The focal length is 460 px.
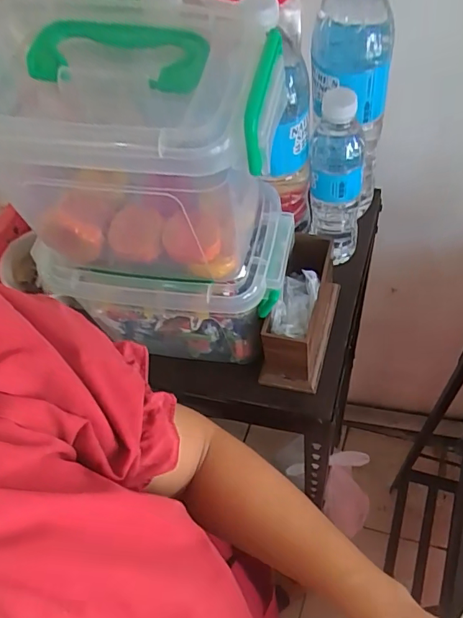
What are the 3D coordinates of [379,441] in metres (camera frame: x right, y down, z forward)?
(0.465, 0.413, 1.343)

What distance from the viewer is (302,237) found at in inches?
20.07

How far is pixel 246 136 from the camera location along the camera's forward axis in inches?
12.85

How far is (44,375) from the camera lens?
0.719ft

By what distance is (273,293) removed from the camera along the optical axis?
432mm

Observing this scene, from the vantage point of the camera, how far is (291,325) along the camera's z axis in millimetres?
444

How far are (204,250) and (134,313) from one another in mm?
112

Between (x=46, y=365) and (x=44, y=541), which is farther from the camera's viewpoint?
(x=46, y=365)

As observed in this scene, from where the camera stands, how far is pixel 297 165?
0.489 meters

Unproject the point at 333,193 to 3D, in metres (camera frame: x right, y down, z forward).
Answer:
(0.108, -0.110, 0.498)

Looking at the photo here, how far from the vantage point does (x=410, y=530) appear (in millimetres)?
1138

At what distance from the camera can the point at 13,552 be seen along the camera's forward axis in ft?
0.553

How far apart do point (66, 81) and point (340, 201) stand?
258mm

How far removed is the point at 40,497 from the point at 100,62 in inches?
12.12

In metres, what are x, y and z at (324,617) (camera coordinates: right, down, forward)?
(0.237, 0.803, 1.042)

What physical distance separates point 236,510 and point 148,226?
247 millimetres

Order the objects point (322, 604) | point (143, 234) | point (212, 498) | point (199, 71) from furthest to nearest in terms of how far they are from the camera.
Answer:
point (322, 604), point (143, 234), point (199, 71), point (212, 498)

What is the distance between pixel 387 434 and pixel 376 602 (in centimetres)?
115.0

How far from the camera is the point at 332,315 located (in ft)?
1.824

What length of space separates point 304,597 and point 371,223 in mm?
968

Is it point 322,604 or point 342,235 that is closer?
point 342,235

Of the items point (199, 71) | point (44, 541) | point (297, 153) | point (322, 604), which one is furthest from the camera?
point (322, 604)

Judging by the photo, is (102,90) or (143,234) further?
(143,234)
